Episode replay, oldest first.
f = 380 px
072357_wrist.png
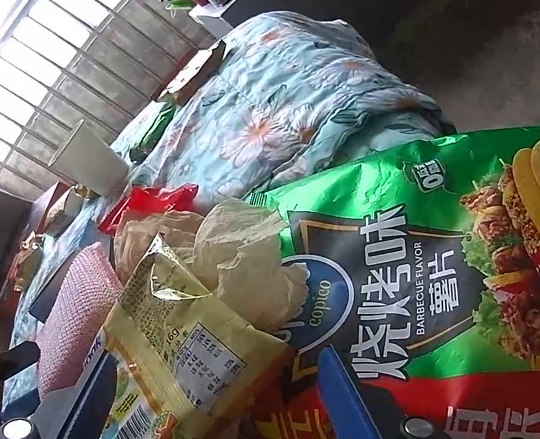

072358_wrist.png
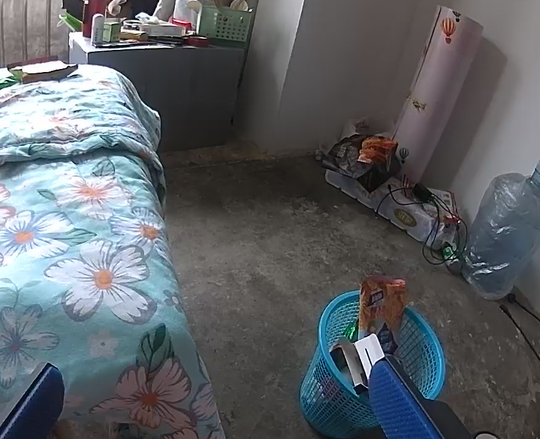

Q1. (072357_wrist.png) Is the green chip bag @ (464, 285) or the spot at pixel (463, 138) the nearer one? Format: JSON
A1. {"result": "green chip bag @ (464, 285)"}

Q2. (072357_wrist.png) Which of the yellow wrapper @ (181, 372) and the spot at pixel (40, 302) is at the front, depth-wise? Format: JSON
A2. {"result": "yellow wrapper @ (181, 372)"}

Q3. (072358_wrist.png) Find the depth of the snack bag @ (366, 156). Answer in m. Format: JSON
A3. {"result_m": 1.277}

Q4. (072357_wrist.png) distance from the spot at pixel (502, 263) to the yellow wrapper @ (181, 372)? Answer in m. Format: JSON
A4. {"result_m": 0.126}

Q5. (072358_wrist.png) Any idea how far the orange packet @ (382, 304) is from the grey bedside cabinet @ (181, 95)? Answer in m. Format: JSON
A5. {"result_m": 0.981}

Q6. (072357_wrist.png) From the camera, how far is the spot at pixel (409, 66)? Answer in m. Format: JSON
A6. {"result_m": 0.962}

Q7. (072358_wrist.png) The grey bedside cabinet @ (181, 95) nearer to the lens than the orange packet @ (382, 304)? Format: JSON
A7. {"result": false}

